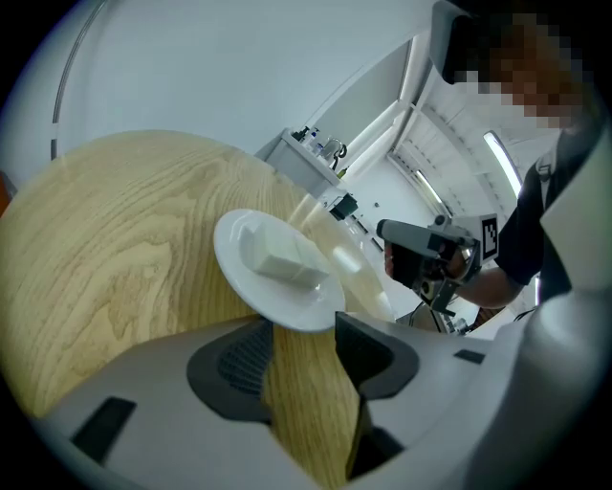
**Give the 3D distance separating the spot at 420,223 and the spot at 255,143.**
It's about 5.57 metres.

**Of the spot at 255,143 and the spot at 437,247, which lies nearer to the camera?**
Going with the spot at 437,247.

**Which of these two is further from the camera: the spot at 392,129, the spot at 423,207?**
The spot at 423,207 is further.

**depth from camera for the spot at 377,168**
I'd estimate 4.25 metres.

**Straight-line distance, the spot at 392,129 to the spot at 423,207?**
Straight line: 3.00 metres.

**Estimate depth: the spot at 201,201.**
It's about 0.13 metres away.

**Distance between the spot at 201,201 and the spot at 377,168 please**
That's roughly 5.41 metres.

